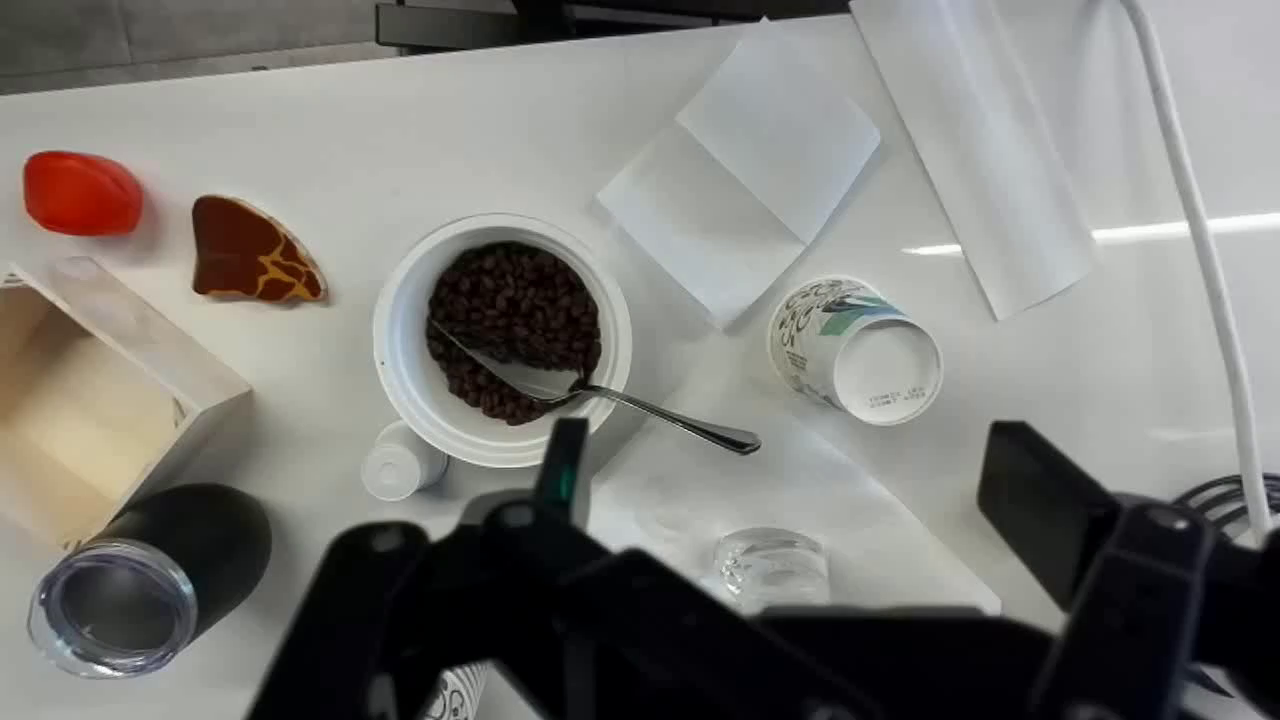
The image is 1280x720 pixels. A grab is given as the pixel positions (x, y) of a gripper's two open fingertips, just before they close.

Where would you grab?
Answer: [[822, 416], [896, 293]]

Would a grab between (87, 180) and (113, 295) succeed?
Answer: No

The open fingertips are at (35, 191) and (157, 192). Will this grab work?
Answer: Yes

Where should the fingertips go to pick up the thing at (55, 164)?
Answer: [[90, 136], [119, 253]]

